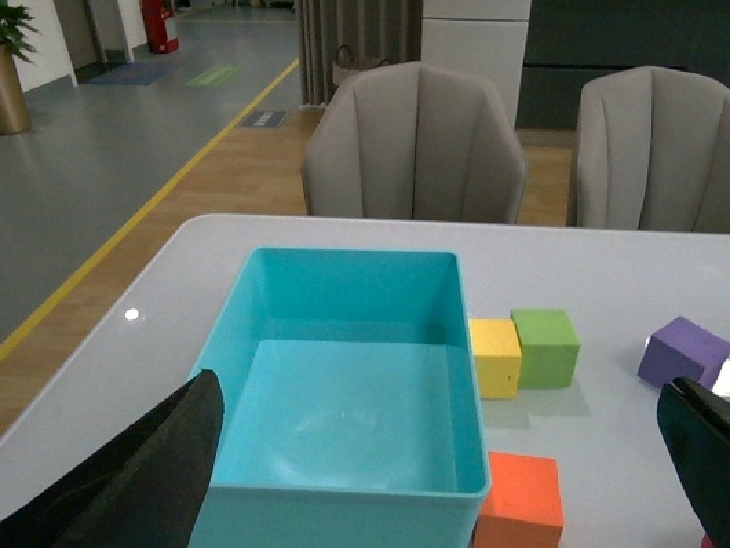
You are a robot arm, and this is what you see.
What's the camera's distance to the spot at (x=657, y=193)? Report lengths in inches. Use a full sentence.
The distance from the camera to the spot at (x=657, y=193) is 38.9 inches.
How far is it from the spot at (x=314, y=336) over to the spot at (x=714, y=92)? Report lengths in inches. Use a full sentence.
The distance from the spot at (x=314, y=336) to the spot at (x=714, y=92) is 33.3 inches.
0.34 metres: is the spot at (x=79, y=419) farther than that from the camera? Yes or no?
Yes.
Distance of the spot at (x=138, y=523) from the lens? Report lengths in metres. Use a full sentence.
The z-distance from the camera to the spot at (x=138, y=523) is 0.074 metres.
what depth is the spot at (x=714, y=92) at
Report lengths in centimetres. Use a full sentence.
Along the camera's viewing axis, the spot at (x=714, y=92) is 95.5 centimetres out.
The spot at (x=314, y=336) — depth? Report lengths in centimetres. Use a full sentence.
The camera is separated from the spot at (x=314, y=336) by 66.6 centimetres.
